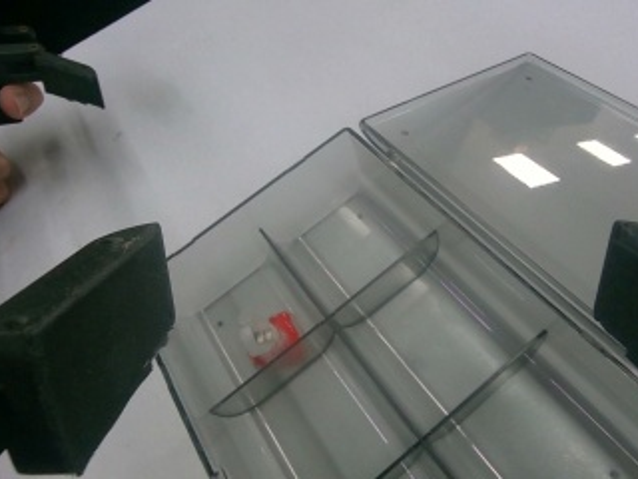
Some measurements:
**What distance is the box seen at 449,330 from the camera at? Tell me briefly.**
Estimated at 18.4 centimeters.

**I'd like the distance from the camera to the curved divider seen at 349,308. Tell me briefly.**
Its depth is about 18.1 centimeters.

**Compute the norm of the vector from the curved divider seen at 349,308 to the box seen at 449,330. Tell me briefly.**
Around 4.5 centimeters, point to point.

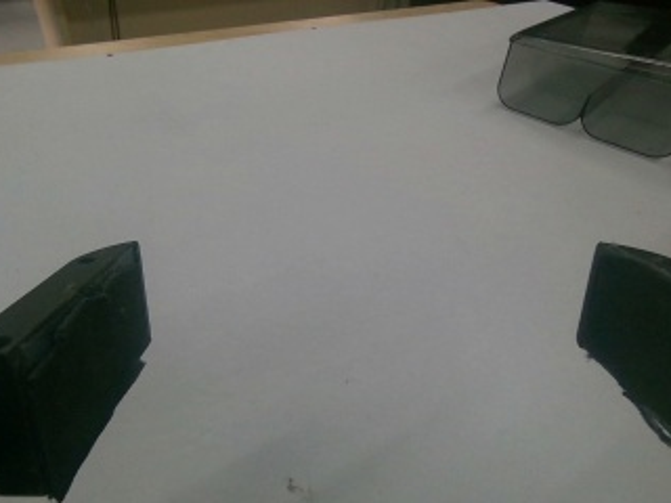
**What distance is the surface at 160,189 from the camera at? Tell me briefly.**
Estimated at 22.2 centimeters.

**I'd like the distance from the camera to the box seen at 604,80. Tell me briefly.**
Its depth is about 30.2 centimeters.

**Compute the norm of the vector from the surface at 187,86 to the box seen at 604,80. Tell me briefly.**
Around 28.3 centimeters, point to point.

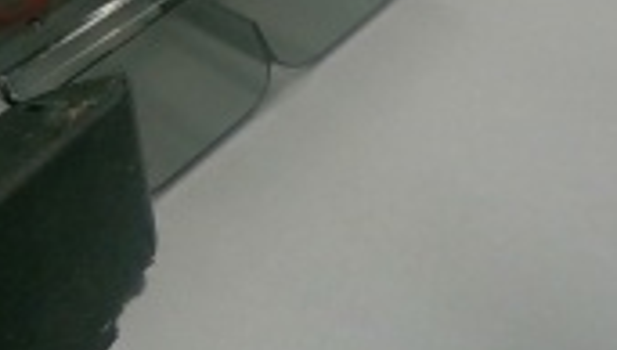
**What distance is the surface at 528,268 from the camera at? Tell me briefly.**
Estimated at 17.0 centimeters.

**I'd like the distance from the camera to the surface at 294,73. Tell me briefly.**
Its depth is about 24.5 centimeters.

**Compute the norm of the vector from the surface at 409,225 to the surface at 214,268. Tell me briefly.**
Around 4.9 centimeters, point to point.

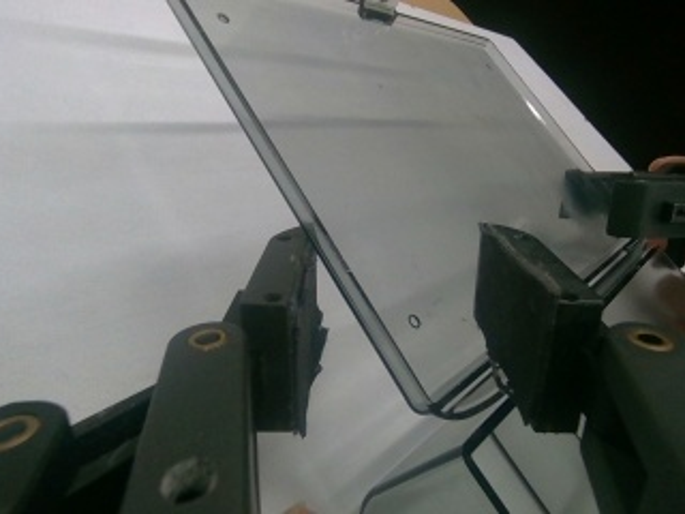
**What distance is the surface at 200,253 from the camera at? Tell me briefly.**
Estimated at 13.1 centimeters.

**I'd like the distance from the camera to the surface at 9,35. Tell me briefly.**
Its depth is about 14.1 centimeters.

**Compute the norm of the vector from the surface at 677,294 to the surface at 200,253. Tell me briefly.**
Around 25.4 centimeters, point to point.

